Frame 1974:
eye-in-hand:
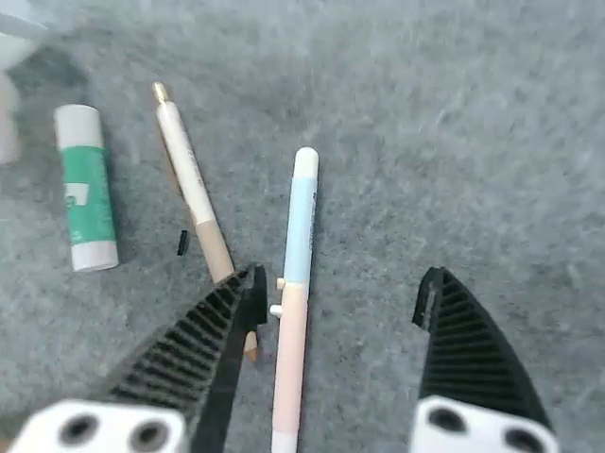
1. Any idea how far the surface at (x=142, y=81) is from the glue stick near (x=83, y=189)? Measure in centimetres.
approximately 6.6 cm
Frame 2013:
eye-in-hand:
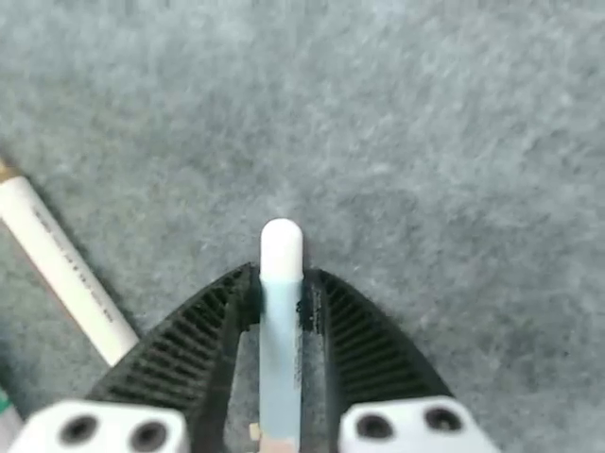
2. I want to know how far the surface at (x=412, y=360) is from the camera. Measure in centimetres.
approximately 9.1 cm
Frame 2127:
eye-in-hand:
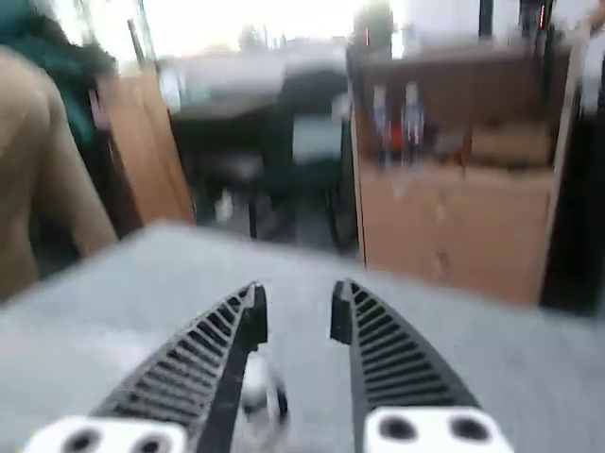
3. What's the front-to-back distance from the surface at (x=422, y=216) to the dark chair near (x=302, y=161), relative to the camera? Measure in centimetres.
approximately 48.9 cm
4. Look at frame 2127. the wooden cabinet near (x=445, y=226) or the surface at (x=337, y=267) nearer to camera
the surface at (x=337, y=267)
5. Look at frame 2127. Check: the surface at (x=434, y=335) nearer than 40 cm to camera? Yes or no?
no
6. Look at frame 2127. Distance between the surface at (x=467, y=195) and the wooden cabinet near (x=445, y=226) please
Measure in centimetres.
approximately 12.3 cm
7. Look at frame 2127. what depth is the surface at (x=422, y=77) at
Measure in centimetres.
approximately 123.5 cm
